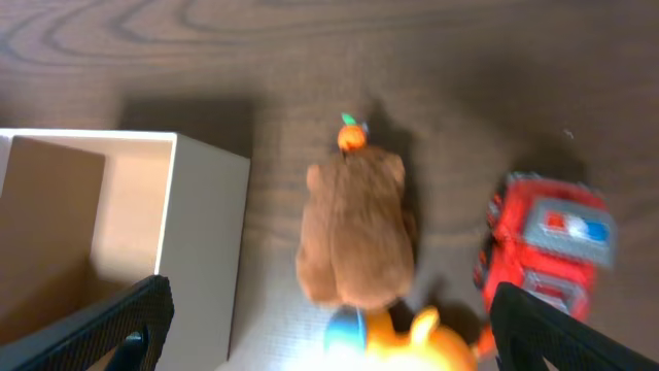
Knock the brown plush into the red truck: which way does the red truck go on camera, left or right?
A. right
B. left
A

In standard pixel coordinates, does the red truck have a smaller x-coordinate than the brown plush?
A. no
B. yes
A

